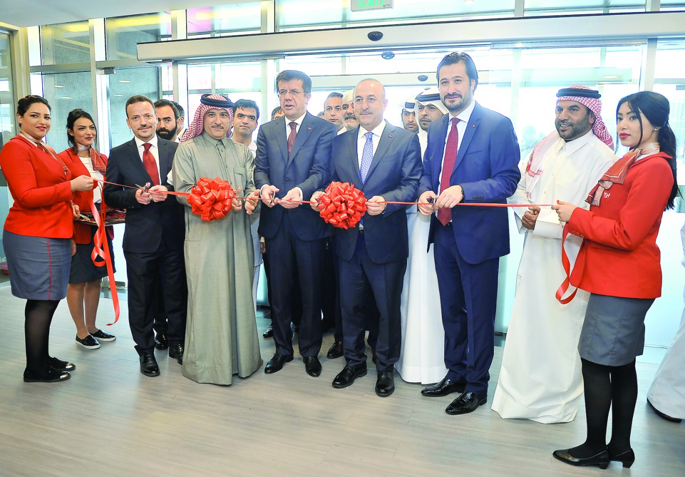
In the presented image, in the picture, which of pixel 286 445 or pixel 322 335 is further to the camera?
pixel 322 335

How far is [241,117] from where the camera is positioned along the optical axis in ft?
14.7

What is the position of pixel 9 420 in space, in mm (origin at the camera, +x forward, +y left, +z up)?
(2898, 1968, -1075)

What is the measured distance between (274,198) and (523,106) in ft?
9.11

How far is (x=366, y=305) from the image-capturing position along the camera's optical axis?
140 inches

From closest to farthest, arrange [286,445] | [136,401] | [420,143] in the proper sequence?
[286,445] < [136,401] < [420,143]

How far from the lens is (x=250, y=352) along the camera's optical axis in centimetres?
350

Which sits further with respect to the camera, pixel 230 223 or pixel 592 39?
pixel 592 39

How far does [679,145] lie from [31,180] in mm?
5209

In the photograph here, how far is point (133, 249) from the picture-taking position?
3.54 meters

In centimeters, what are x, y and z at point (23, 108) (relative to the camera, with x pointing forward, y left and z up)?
(330, 215, 88)

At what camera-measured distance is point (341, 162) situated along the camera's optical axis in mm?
3369

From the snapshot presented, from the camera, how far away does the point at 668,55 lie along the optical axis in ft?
14.1

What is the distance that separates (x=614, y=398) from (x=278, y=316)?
221 cm

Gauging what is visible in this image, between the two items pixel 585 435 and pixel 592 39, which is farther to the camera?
pixel 592 39

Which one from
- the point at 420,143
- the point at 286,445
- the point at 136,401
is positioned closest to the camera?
the point at 286,445

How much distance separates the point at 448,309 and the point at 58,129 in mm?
6312

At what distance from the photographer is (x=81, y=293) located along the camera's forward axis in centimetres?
416

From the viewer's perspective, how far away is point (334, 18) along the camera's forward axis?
211 inches

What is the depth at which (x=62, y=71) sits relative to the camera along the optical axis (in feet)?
21.8

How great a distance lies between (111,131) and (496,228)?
5666 mm

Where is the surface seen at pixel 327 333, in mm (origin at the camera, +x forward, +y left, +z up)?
(4598, 142, -890)

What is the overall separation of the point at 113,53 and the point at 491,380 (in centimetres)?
608
